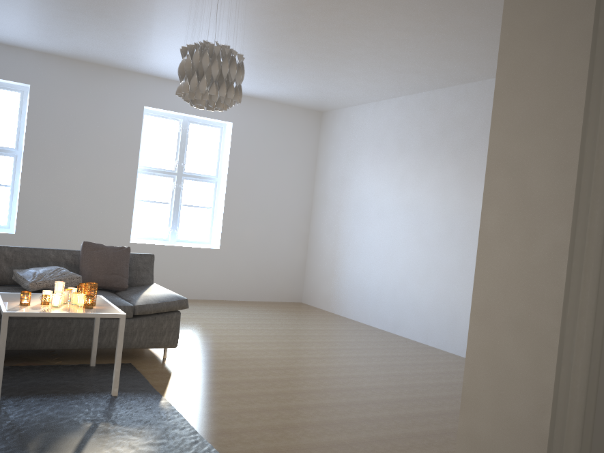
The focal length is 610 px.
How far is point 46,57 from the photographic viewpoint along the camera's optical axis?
22.8ft

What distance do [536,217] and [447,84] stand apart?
5995mm

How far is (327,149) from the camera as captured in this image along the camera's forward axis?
339 inches

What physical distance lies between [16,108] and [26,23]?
1543 mm

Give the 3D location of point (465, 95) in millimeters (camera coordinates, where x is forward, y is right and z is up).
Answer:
(6329, 1704, 1365)

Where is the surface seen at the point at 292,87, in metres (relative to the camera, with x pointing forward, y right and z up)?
(7.38, -0.12, 1.69)

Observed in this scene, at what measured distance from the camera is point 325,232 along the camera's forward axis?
8.45 meters

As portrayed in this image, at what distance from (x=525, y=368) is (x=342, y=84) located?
6.46 m

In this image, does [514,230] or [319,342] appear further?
[319,342]

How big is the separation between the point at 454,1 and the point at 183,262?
4987mm

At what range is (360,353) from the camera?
570 centimetres

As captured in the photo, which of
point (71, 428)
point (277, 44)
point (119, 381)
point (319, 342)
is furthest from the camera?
point (319, 342)

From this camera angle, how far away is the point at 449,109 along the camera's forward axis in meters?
6.51

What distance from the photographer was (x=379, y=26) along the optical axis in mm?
4826

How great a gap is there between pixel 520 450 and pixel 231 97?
8.81ft

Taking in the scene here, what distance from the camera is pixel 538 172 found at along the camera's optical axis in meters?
0.76

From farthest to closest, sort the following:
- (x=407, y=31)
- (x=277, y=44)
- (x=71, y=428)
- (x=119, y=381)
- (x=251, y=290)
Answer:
(x=251, y=290)
(x=277, y=44)
(x=407, y=31)
(x=119, y=381)
(x=71, y=428)

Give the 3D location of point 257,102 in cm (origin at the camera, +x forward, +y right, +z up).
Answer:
(830, -61, 170)

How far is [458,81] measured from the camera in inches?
247

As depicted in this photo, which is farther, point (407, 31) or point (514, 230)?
point (407, 31)

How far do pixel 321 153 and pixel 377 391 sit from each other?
4.86 metres

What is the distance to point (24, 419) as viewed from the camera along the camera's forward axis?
3118mm
